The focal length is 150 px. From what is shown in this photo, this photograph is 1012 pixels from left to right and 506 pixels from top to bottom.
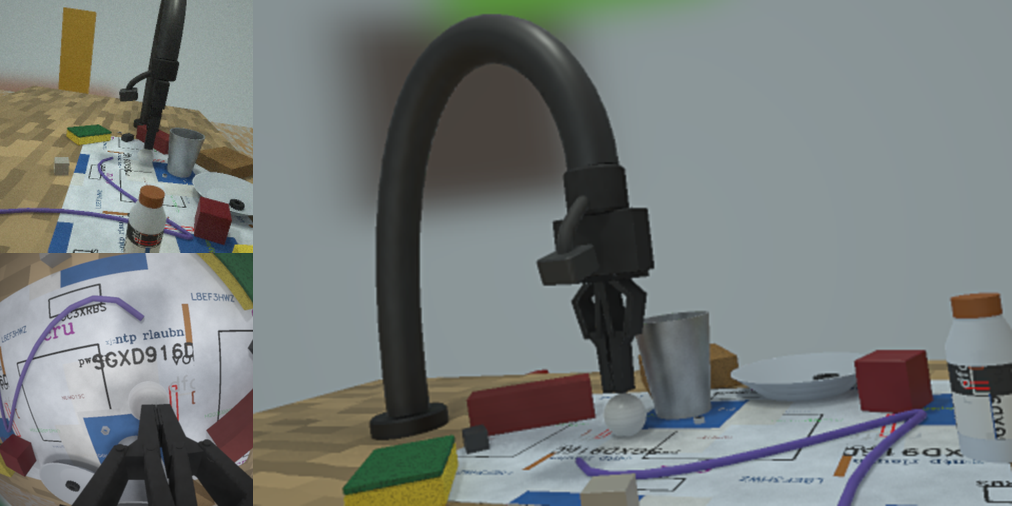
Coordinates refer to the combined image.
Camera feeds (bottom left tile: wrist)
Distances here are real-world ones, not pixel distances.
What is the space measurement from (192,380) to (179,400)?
2.7 centimetres

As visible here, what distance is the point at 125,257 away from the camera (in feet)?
0.40

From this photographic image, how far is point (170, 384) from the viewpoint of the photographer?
155mm

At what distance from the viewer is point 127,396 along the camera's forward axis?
0.16 m

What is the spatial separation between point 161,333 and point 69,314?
103 millimetres

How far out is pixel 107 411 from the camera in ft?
0.56

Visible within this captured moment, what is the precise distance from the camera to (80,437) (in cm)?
18.5

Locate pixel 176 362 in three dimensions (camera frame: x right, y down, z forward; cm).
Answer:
(5.2, -1.8, 14.8)

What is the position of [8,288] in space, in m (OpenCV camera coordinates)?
(-0.180, -0.128, 0.140)

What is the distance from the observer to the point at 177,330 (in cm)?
13.9

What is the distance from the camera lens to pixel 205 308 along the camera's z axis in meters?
0.13

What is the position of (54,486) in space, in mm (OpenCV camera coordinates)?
(-145, 204, 211)

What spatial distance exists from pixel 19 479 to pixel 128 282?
47.9cm

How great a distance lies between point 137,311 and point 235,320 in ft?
0.38

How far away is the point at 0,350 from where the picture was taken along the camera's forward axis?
0.16 metres

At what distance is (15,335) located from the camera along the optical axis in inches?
6.16
